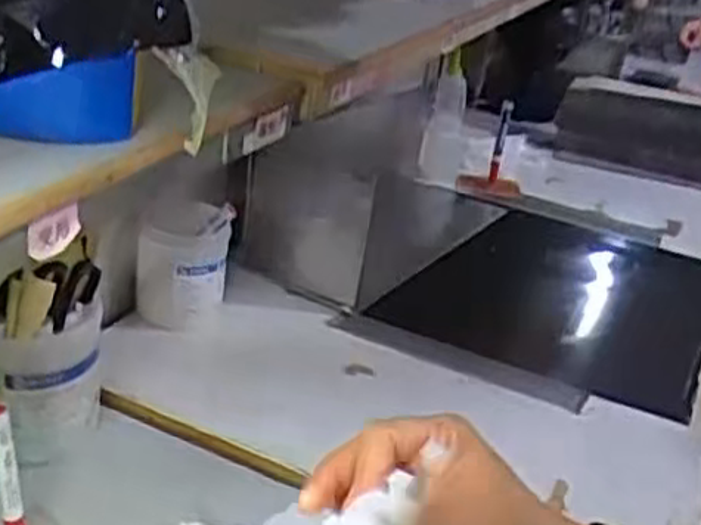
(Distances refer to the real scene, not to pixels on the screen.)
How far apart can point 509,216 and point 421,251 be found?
177 millimetres

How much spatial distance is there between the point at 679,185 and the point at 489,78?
1.381 feet

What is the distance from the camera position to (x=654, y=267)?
1.375m

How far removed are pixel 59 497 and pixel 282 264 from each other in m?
0.509

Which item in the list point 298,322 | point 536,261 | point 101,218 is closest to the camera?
point 101,218

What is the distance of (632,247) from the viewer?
4.934 ft

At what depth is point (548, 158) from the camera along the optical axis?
177.9 centimetres

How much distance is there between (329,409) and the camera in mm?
1050

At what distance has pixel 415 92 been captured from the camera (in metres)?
1.536

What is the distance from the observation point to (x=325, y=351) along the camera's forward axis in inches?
42.61

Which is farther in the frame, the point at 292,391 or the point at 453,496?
the point at 292,391

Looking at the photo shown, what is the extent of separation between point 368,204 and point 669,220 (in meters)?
0.592

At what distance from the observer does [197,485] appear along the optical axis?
87.3 cm

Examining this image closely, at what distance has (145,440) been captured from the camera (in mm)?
881

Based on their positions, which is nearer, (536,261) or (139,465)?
(139,465)

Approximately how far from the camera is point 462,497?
1.383 ft

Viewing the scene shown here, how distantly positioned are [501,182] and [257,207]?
0.544 metres

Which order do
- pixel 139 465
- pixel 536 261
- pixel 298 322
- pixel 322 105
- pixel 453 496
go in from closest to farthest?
pixel 453 496 → pixel 322 105 → pixel 139 465 → pixel 298 322 → pixel 536 261

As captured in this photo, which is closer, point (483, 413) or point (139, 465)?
point (139, 465)

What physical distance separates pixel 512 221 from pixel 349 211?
0.382 metres

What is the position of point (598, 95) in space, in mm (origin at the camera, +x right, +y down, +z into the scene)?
(435, -294, 1692)

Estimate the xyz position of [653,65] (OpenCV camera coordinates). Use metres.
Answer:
(0.752, -0.490, 2.401)

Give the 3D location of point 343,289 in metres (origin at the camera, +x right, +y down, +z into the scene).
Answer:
(-0.010, 0.037, 1.306)
